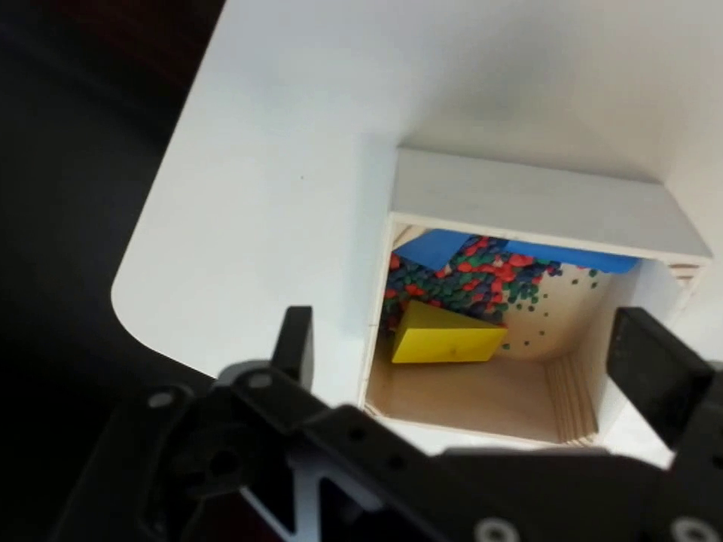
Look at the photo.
The 3D distance between the yellow triangular block seen at x=448, y=342 and the point at x=317, y=204 comes to 4 inches.
In this image, the depth of the yellow triangular block seen at x=448, y=342 is roughly 13 inches.
The camera sees the point at x=151, y=303 at a depth of 13 inches.
The point at x=400, y=159 is at a depth of 10 inches.
